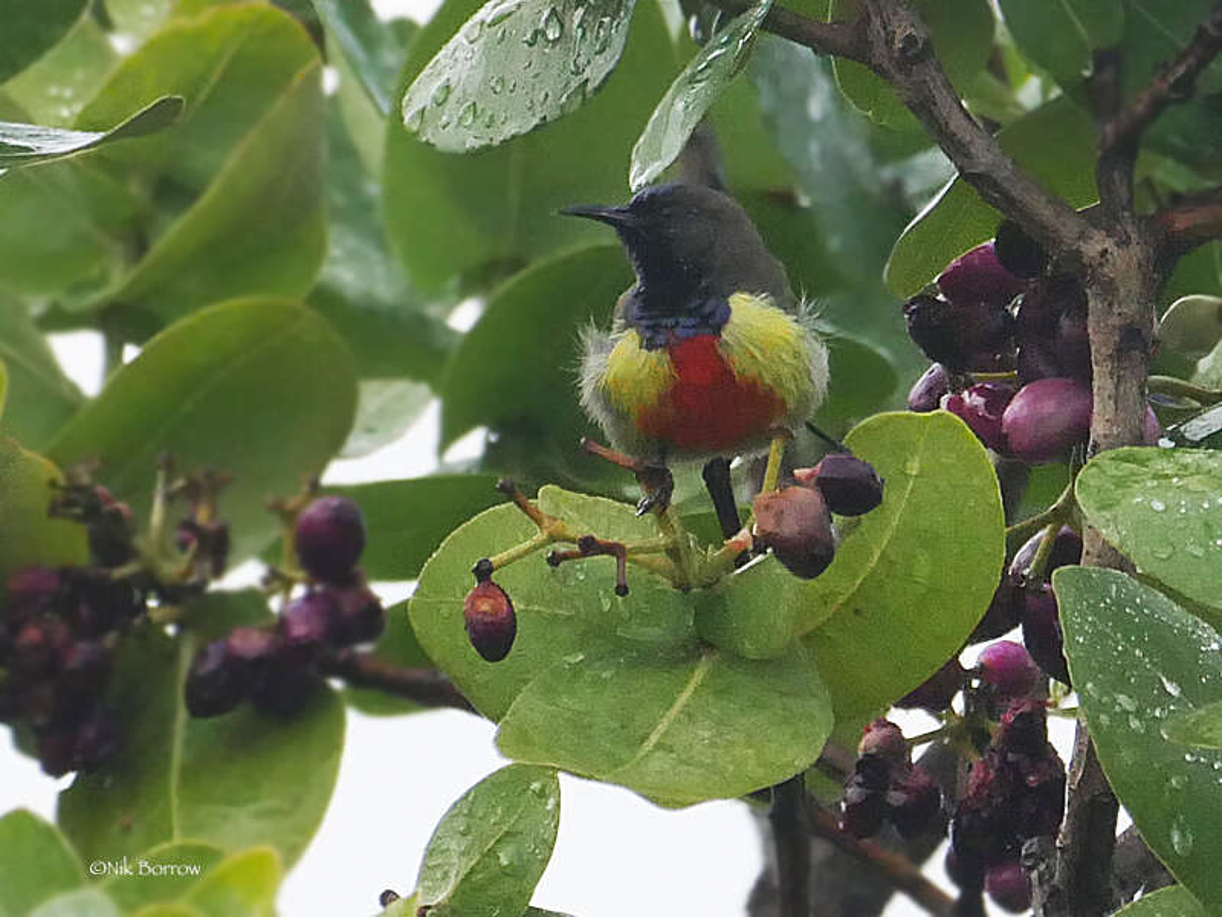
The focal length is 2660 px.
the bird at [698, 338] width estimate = 47 mm
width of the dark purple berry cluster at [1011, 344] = 38 mm
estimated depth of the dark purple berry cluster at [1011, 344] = 459 mm
